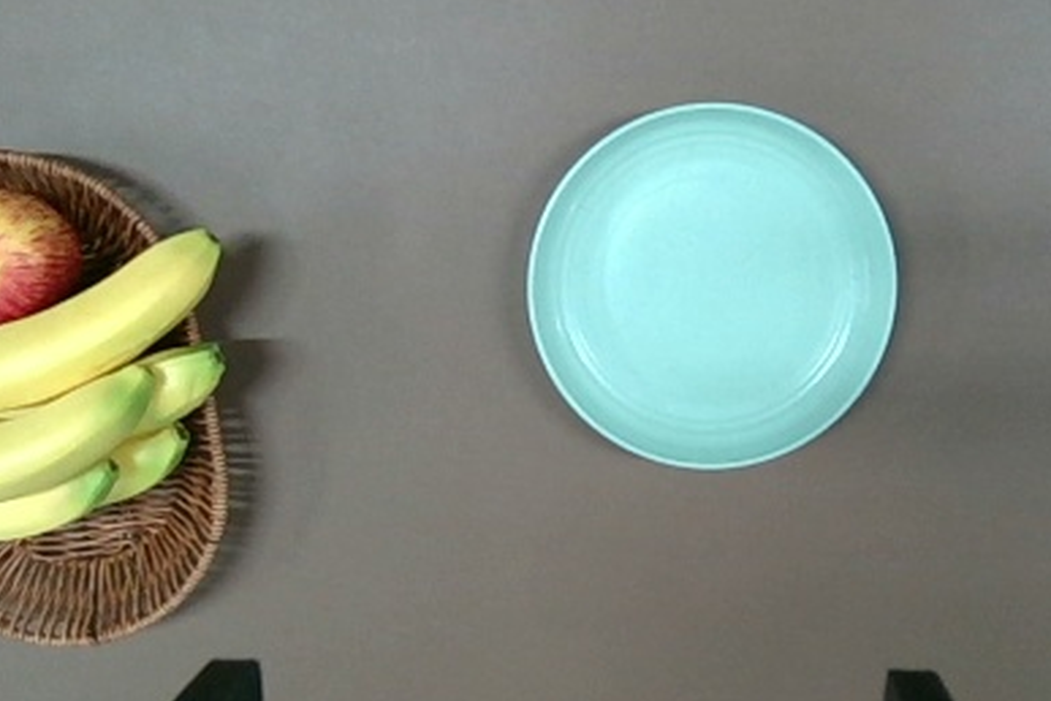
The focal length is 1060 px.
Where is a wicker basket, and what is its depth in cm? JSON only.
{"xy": [104, 577], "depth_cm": 61.2}
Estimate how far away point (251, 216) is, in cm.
58.6
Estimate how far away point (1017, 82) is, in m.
0.570
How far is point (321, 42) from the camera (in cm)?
56.8
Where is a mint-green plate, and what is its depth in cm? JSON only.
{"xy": [715, 264], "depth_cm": 58.5}
